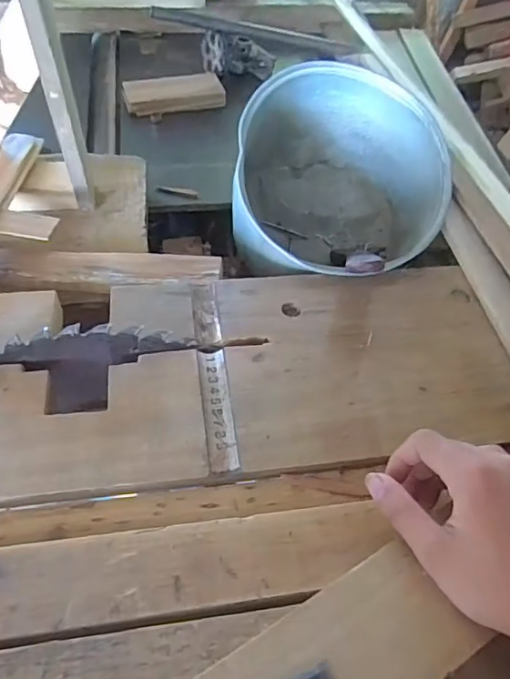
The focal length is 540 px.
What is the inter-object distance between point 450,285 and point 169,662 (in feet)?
1.279

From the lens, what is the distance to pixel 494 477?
29.8 cm

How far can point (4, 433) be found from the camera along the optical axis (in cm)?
39.2

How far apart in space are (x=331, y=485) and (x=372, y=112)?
436 mm

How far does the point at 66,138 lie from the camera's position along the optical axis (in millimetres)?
510

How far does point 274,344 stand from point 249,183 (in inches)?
11.63

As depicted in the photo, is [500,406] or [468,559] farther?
[500,406]

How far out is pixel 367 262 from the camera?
0.419m

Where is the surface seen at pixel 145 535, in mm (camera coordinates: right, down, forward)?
(-72, 128, 353)

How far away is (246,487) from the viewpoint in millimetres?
398

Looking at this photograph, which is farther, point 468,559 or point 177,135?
point 177,135

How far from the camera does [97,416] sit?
1.337ft

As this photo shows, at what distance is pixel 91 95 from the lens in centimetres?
84.1

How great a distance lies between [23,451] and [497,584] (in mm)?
313

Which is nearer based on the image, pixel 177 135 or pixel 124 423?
pixel 124 423

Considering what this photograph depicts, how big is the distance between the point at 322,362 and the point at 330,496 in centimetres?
11.0

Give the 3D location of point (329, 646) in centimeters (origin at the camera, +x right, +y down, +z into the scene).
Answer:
(4.0, 16.5, 29.0)

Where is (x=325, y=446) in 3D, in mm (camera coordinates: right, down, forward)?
(53, 80, 405)

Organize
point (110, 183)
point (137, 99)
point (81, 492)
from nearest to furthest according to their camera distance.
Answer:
1. point (81, 492)
2. point (110, 183)
3. point (137, 99)

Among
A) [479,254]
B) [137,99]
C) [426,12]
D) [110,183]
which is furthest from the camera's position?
[426,12]

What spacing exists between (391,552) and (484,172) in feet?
1.389

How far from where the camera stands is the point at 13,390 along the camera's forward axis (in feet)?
1.360

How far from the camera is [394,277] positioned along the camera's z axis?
1.696 feet
